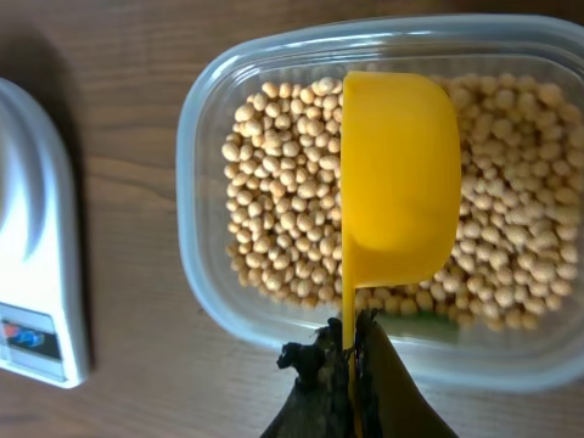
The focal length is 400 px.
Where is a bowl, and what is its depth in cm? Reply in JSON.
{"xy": [449, 46], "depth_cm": 12.9}
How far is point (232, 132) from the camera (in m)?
0.166
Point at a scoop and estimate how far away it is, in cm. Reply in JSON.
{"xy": [400, 170], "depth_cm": 9.5}
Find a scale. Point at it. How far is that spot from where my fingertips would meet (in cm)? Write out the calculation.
Where the fingertips would meet: at (338, 361), depth ≈ 9.5 cm
Scale: at (20, 332), depth ≈ 28.9 cm
Forward = object depth − fingertip depth = 28.9 − 9.5 = 19.4 cm
Right of the fingertips ≈ -23.6 cm
Down from the fingertips ≈ 5.1 cm
Straight-line distance = √(forward² + right² + down²) = √(19.4² + (-23.6)² + 5.1²) = 31.0 cm
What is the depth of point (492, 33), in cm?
11.9
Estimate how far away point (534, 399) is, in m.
0.193
